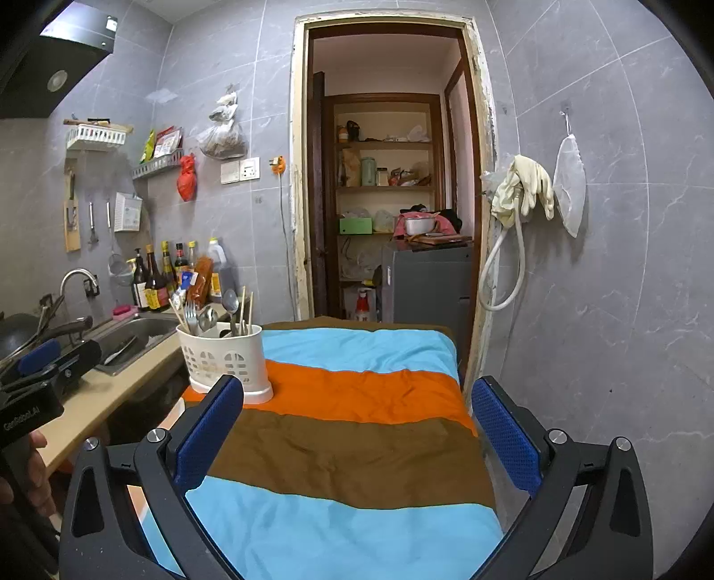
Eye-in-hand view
- I'm trying to tell which is farther from the camera, point [449, 173] or point [467, 197].
(A) point [449, 173]
(B) point [467, 197]
- A
- In terms of depth, which comes first from the camera: point [408, 504] or point [205, 277]?
(A) point [205, 277]
(B) point [408, 504]
- B
- Point [175, 278] further away than point [390, 391]?
(A) Yes
(B) No
- A
- Work out how far point [253, 406] is from the camera's viewpoint.
(A) 72.1cm
(B) 42.9cm
- B
- Let me check the distance from point [175, 278] to point [449, 173].
(A) 291.2cm
(B) 197.0cm
- B
